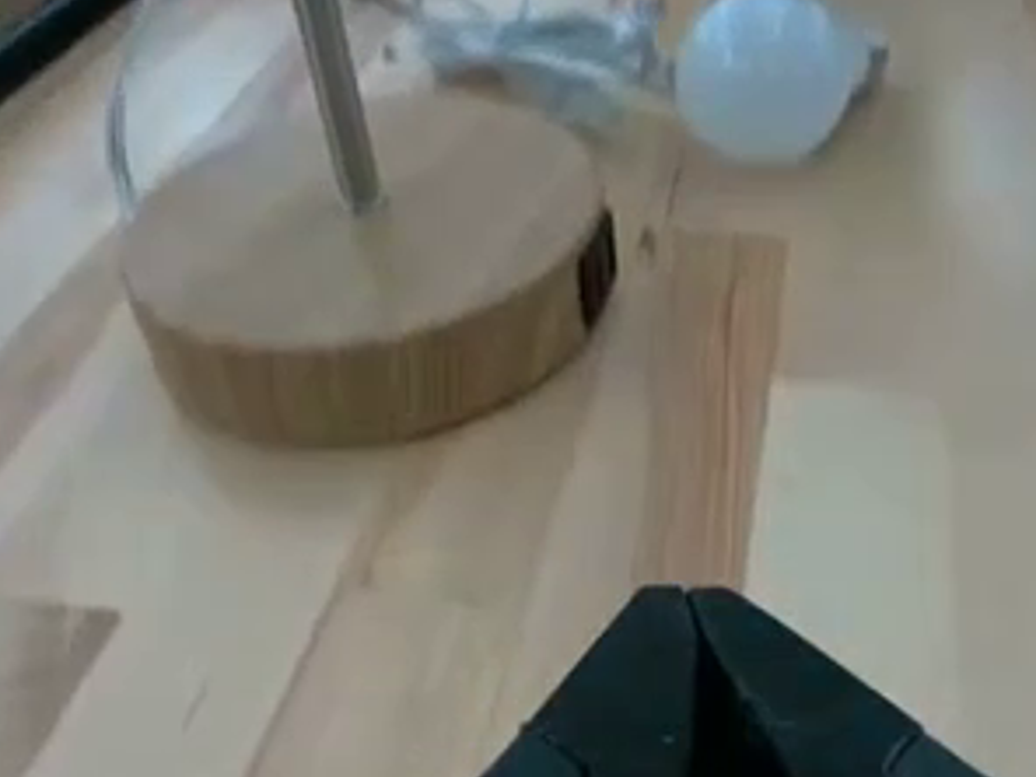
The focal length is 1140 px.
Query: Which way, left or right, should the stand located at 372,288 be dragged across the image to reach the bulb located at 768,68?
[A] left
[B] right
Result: [B] right
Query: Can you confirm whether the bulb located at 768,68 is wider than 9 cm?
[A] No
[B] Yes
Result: [A] No
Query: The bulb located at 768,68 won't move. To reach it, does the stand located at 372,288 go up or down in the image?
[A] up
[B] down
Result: [A] up
